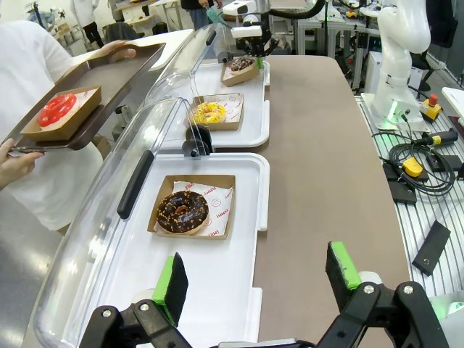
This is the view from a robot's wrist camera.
Taking horizontal pixel position as a number rising toward the right, does the chocolate donut at x=183, y=212 score lower than the yellow plug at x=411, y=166?
A. no B. yes
B

With the least rotation, the arm should get the yellow plug off the edge of the image. Should the camera yaw right or left?
A. right B. left
B

